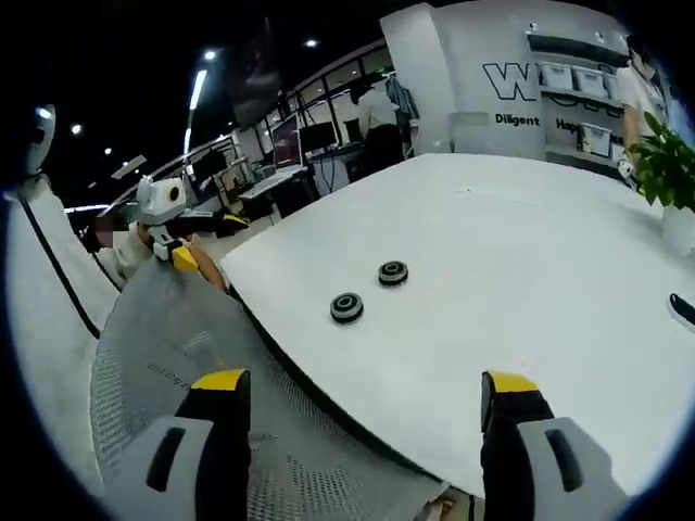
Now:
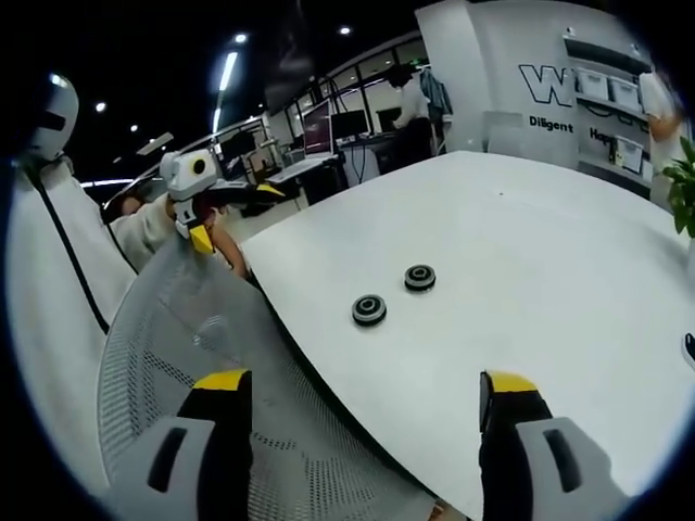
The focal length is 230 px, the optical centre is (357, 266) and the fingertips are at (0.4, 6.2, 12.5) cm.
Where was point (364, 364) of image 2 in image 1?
[346, 357]
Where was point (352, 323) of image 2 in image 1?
[331, 321]
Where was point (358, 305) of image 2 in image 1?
[336, 303]
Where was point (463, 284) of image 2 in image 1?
[437, 277]
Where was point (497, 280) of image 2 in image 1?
[468, 269]
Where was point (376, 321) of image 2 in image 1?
[354, 317]
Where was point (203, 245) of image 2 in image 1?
[186, 263]
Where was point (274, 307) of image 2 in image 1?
[256, 317]
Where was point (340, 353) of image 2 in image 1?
[322, 349]
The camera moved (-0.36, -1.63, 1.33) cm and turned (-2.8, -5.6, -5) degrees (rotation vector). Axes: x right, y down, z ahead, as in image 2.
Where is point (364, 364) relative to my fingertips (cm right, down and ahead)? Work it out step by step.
In image 1: (346, 357)
Lens distortion: small
With the camera's turn undone = (346, 357) rotated by (2.8, 5.6, 5) degrees = (361, 344)
Parallax in y = 344 - 364 = -20 px
Pixels from centre = 344 - 266 = 78 px
Depth = (focal length * move down - pixels from centre * move ahead) / parallax = (230 * (-1.63) - 78 * 1.33) / (-20) = (-374.9 - 103.74) / (-20) = -478.64 / (-20) = 23.9 cm
Right of the camera ~ 0.7 cm
Down from the camera ~ 10.8 cm
From the fingertips = (right, down, depth) - fingertips = (0.7, 10.8, 23.9) - (0.4, 6.2, 12.5) = (0.3, 4.6, 11.4) cm
Between the fingers? no
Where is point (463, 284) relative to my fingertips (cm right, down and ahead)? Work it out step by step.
In image 1: (437, 277)
Lens distortion: too large to triangulate
Depth ~ 29.5 cm
Right of the camera ~ 14.6 cm
Down from the camera ~ 2.6 cm
From the fingertips = (right, down, depth) - fingertips = (14.6, 2.6, 29.5) - (0.4, 6.2, 12.5) = (14.2, -3.6, 17.0) cm
Between the fingers? no
